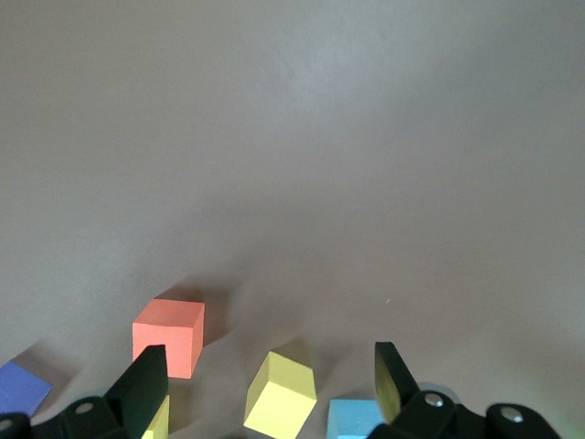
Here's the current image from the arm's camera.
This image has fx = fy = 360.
Which object is more distant from the gripper's fingertips, the light blue block at [352, 420] or the orange cube at [171, 324]?
the light blue block
If the robot picked up the orange cube at [171, 324], which horizontal direction would it need to carry it to reach the yellow block at [281, 400]?
right
To get to the yellow block at [281, 400], does the orange cube at [171, 324] need to travel up or down in the frame?
down
